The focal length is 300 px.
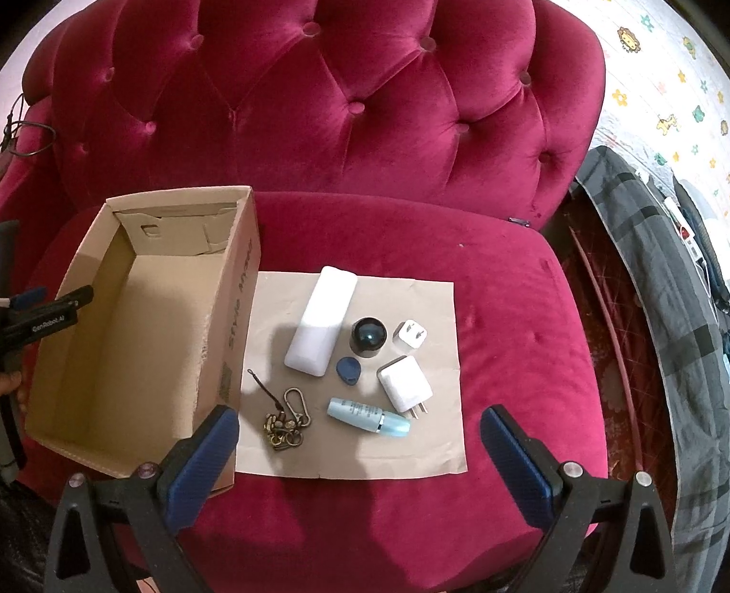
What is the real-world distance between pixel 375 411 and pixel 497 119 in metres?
0.47

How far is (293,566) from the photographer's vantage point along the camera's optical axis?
0.643 feet

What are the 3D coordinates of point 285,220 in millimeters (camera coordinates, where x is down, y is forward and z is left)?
(-117, 425, 119)

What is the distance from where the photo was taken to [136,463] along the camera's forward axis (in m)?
0.21

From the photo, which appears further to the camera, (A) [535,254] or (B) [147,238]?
(A) [535,254]

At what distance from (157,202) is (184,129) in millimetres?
193

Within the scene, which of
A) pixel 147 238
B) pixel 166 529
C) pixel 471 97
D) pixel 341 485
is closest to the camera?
pixel 166 529

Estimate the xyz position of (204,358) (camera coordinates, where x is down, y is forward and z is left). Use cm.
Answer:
(4.4, 19.0, 11.8)

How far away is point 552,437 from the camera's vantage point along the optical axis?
1.027 feet

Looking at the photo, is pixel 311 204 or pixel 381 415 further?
pixel 311 204

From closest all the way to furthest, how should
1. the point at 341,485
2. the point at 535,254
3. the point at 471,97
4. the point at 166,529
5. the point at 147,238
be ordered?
the point at 166,529 → the point at 341,485 → the point at 147,238 → the point at 471,97 → the point at 535,254

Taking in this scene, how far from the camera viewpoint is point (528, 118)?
14.83 inches

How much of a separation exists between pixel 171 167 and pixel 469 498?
2.194 ft

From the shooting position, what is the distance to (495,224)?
1.649ft

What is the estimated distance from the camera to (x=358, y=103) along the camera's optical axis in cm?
38.2

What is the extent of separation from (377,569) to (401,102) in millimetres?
603

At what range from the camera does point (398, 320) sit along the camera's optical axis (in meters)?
0.36

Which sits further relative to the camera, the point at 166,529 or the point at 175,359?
the point at 175,359

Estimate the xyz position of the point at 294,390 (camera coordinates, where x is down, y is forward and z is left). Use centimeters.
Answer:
(10.1, 30.0, 7.7)

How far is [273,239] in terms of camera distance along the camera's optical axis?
0.40 m

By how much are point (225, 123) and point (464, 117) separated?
0.38 m

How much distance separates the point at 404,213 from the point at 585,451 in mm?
483

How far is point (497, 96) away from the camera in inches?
14.09
